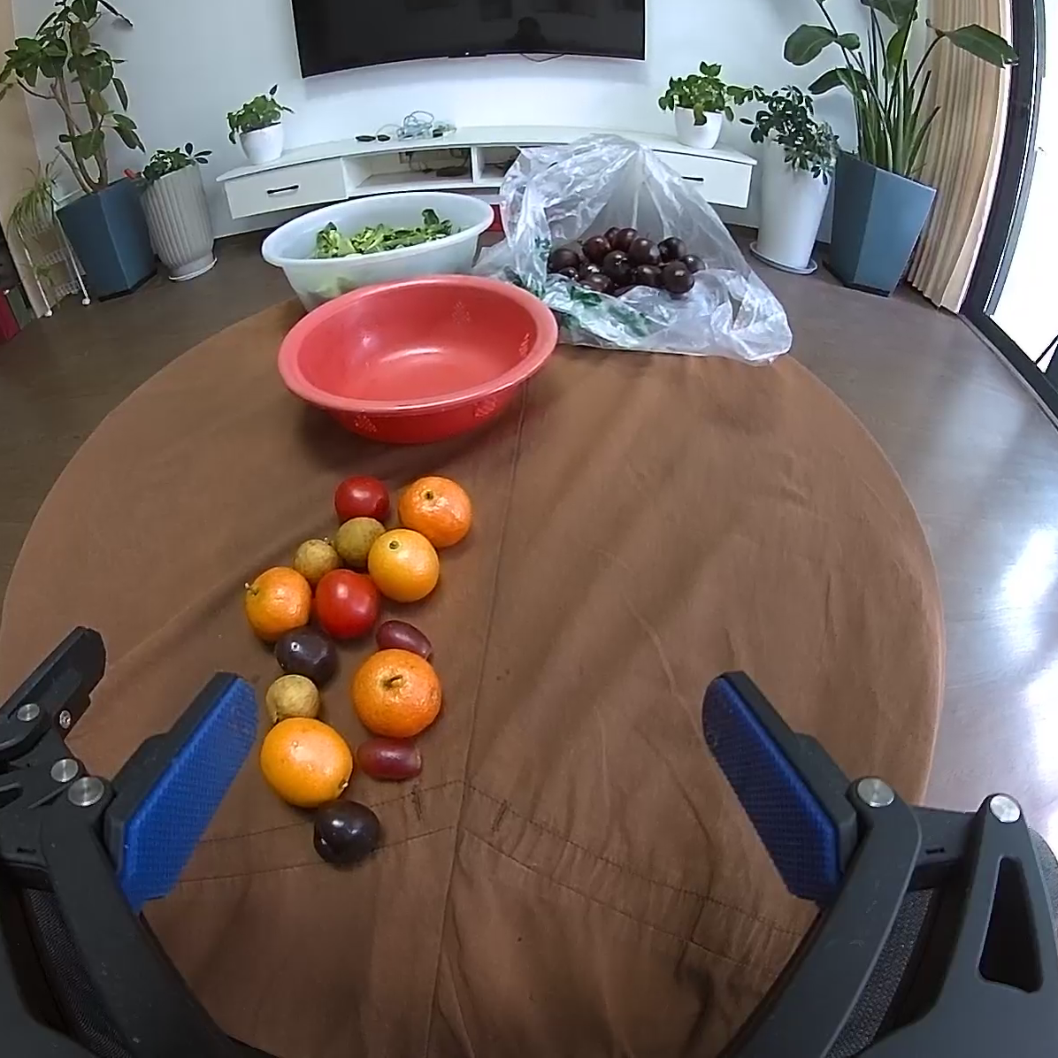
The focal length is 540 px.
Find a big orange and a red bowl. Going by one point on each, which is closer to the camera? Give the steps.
Big orange: pixel (395, 688), depth ≈ 21.7 cm
Red bowl: pixel (405, 361), depth ≈ 43.2 cm
Depths: 21.7 < 43.2
Closer: big orange
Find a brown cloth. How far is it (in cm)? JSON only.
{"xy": [572, 884], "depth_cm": 18.0}
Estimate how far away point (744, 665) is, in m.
0.242
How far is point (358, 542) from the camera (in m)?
0.281
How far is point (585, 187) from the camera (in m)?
0.418
